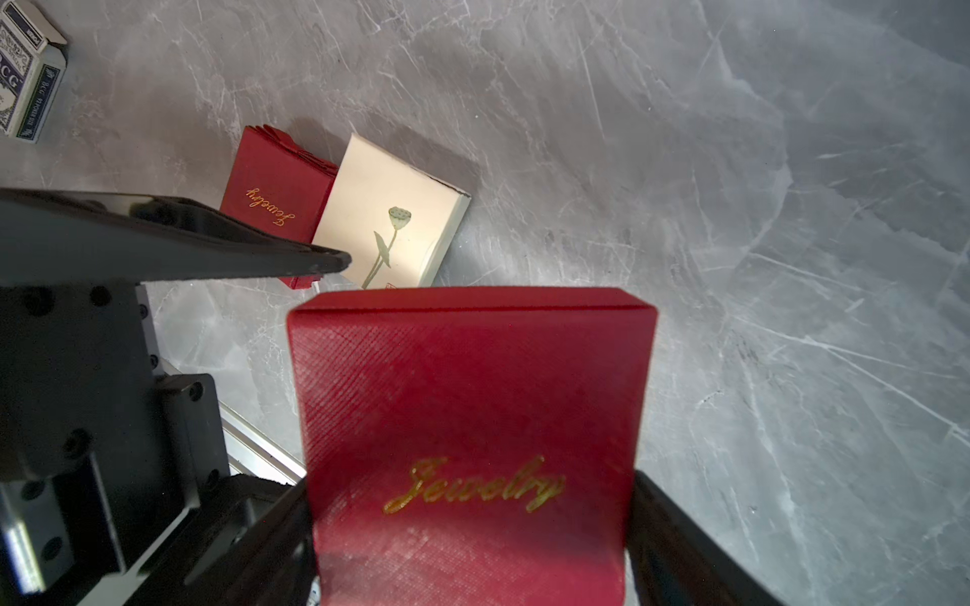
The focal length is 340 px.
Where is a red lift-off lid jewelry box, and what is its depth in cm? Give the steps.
Position in the image: (473, 393)
Edge pixels: (304, 446), (636, 446)
Apparent span = 636 - 304 = 332 px
True span ≈ 7.7 cm
Depth = focal length × true span / apparent span = 340 × 7.7 / 332 = 7.9 cm
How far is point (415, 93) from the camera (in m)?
0.255
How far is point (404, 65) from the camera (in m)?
0.255
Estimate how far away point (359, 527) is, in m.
0.082
